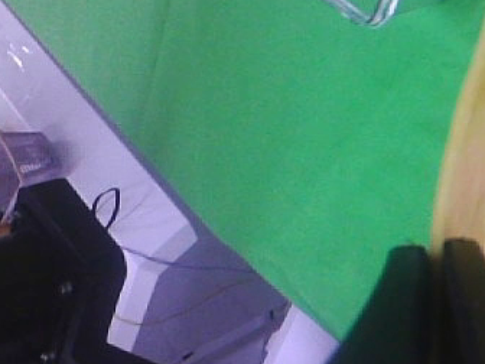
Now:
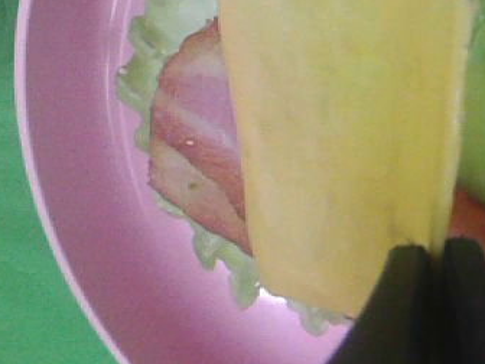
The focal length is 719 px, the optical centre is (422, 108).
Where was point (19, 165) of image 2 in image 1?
[457, 85]
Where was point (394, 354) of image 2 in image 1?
on the gripper
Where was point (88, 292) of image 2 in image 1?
out of view
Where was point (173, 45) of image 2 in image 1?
out of view
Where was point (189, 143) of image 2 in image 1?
out of view
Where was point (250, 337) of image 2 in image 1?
out of view
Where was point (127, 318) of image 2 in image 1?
out of view
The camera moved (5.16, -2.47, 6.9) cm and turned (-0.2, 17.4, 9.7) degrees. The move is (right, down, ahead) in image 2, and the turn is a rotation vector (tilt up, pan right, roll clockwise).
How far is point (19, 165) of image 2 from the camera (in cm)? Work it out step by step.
Same point in image 1: (457, 85)
Lens distortion: too large to triangulate
Depth ≈ 24.3 cm
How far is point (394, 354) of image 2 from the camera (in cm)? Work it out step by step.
Same point in image 1: it moves with the camera, so can't triangulate
Depth ≈ 8.3 cm
